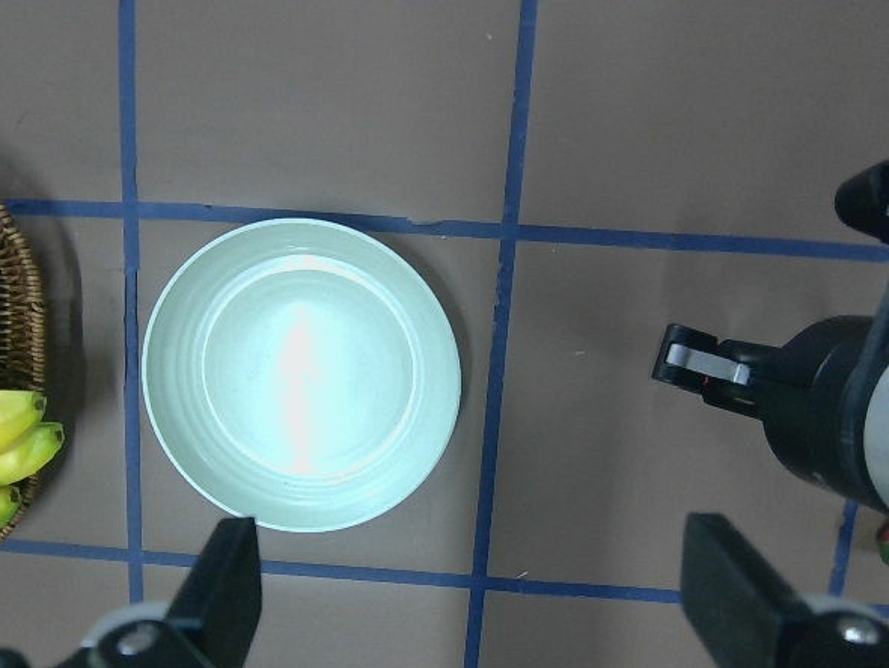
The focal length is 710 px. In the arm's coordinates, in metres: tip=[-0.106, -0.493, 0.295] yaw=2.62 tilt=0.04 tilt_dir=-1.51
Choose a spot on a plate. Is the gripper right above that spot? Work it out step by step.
Plate: pixel (302, 362)
Where the gripper would land: (458, 345)
Gap right in the image ≈ -0.100 m
Gap up in the image ≈ -0.013 m
Image right, in the arm's axes = (cos(yaw), sin(yaw)) = (cos(2.62), sin(2.62)) = (-0.867, 0.498)
Image up, in the arm's axes = (-sin(yaw), cos(yaw)) = (-0.498, -0.867)
Move = gap right × image right + gap up × image up = -0.100 × (-0.867, 0.498) + (-0.013) × (-0.498, -0.867) = (0.093, -0.039) m
New position = tip + move = (-0.106, -0.493) + (0.093, -0.039) = (-0.013, -0.532) m
Distance to move = √(0.093² + (-0.039)²) = 0.101 m
Lined up (within 0.02 m)? 0.101 ≥ 0.02, so no
